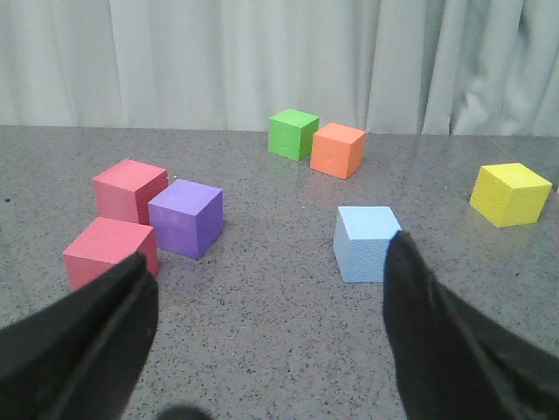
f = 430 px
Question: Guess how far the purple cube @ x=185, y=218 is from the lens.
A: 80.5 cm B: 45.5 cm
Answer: B

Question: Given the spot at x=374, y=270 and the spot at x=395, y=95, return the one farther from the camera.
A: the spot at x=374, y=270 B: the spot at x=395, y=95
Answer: B

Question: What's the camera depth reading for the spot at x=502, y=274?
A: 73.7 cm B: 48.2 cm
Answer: B

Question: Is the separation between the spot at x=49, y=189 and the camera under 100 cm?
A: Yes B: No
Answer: A

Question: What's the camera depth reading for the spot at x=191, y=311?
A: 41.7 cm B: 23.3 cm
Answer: A

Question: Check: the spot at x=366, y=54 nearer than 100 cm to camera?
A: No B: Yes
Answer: B

